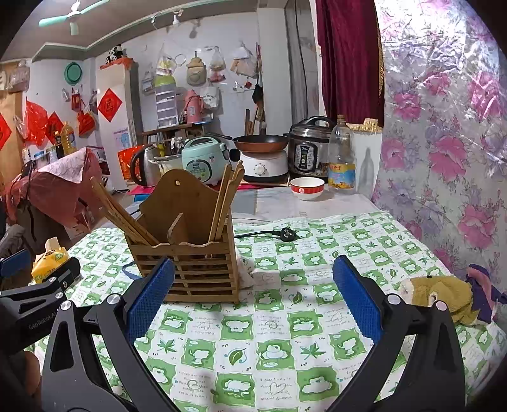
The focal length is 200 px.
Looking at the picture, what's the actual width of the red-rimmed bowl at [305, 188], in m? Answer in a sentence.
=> Side to side, the width of the red-rimmed bowl at [305, 188] is about 0.110 m.
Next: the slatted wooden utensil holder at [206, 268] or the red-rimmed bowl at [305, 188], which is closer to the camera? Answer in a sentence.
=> Between the red-rimmed bowl at [305, 188] and the slatted wooden utensil holder at [206, 268], the nearer to the camera turns out to be the slatted wooden utensil holder.
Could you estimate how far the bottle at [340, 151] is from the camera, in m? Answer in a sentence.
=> From where the picture was taken, the bottle at [340, 151] is about 0.656 m away.
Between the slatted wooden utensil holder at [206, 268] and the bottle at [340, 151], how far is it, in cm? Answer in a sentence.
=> The vector from the bottle at [340, 151] to the slatted wooden utensil holder at [206, 268] has a length of 63.0 cm.
